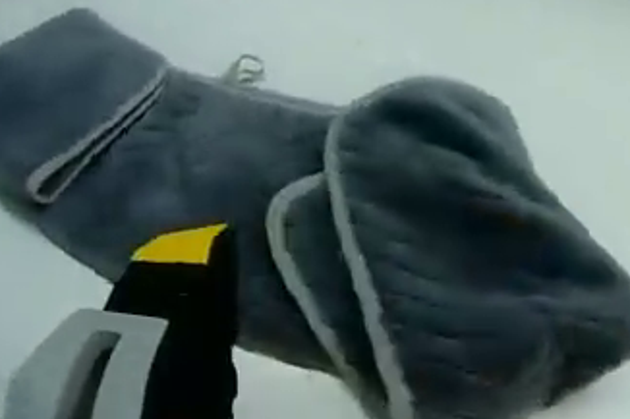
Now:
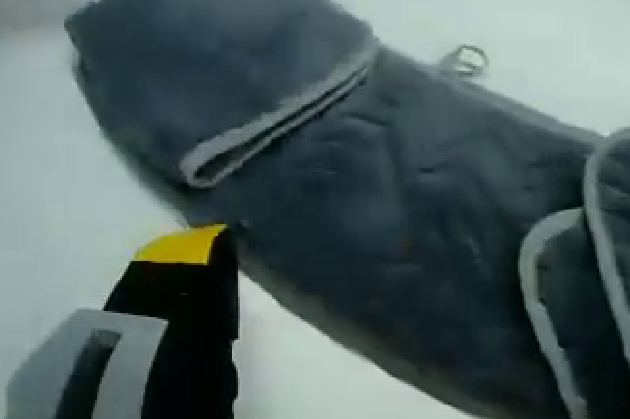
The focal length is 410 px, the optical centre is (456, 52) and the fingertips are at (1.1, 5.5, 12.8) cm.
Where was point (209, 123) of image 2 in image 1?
[44, 152]
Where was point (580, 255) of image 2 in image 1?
[323, 210]
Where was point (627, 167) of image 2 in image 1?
[361, 131]
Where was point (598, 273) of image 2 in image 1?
[333, 223]
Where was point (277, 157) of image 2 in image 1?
[96, 170]
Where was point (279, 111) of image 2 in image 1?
[92, 134]
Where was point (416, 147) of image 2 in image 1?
[194, 145]
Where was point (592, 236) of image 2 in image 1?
[329, 193]
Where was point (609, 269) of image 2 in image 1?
[342, 219]
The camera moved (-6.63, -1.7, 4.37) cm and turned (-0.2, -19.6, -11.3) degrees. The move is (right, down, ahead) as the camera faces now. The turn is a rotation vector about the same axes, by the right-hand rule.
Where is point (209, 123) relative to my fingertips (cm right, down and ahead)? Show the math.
Same point in image 1: (44, 152)
Lens distortion: too large to triangulate
Estimated depth ≈ 16.9 cm
Right of the camera ≈ -11.9 cm
Down from the camera ≈ 3.4 cm
From the fingertips = (right, down, depth) − fingertips = (-11.9, 3.4, 16.9) − (1.1, 5.5, 12.8) = (-13.0, -2.1, 4.1) cm
Would the fingertips close on that exact spot? no
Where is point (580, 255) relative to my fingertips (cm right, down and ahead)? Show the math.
Same point in image 1: (323, 210)
Lens distortion: too large to triangulate
Estimated depth ≈ 14.9 cm
Right of the camera ≈ 5.1 cm
Down from the camera ≈ 8.4 cm
From the fingertips = (right, down, depth) − fingertips = (5.1, 8.4, 14.9) − (1.1, 5.5, 12.8) = (4.0, 2.9, 2.1) cm
Would the fingertips close on that exact spot? no
